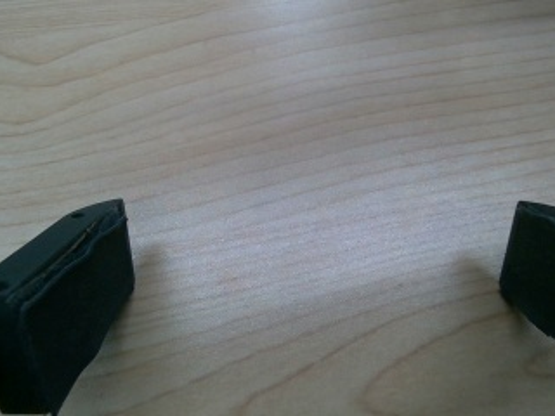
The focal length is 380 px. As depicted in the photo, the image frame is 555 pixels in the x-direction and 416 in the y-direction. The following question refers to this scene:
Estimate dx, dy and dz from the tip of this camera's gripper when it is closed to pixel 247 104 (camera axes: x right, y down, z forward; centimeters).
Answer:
(-2.0, -3.5, 1.0)

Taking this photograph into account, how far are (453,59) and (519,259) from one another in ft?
0.26

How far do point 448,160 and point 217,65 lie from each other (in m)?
0.08

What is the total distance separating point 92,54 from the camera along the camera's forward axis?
130mm

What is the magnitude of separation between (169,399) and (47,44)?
12.6cm

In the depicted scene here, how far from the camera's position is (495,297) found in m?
0.10

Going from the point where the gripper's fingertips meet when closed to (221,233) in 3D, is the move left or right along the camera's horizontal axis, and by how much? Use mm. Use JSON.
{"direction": "left", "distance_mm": 25}

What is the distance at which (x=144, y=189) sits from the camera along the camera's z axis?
10.9 cm

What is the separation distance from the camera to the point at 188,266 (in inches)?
3.94

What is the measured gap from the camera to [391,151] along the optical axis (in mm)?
114

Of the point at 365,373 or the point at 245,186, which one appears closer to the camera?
the point at 365,373

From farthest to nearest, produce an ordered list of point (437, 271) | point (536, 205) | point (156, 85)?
point (156, 85)
point (437, 271)
point (536, 205)

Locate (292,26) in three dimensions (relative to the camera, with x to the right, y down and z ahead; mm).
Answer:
(5, -65, 135)

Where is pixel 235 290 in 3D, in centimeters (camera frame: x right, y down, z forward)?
(-1.1, 2.1, 9.7)

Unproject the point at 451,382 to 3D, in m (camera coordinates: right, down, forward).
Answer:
(0.041, 0.041, 0.088)

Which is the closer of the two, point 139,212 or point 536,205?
point 536,205

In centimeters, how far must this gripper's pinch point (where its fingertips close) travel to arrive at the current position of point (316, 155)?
1.8

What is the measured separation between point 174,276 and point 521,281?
0.267 feet

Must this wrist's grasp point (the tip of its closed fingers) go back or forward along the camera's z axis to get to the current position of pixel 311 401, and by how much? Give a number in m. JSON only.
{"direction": "back", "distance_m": 0.025}

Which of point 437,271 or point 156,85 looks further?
point 156,85

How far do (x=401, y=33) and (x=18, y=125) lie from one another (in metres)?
0.13

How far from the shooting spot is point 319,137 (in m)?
0.12

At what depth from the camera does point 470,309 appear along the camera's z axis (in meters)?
0.10

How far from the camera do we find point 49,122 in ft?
0.39

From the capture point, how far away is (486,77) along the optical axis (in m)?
0.12

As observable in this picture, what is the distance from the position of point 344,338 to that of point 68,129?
0.338 feet

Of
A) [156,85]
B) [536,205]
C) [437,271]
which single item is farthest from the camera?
[156,85]
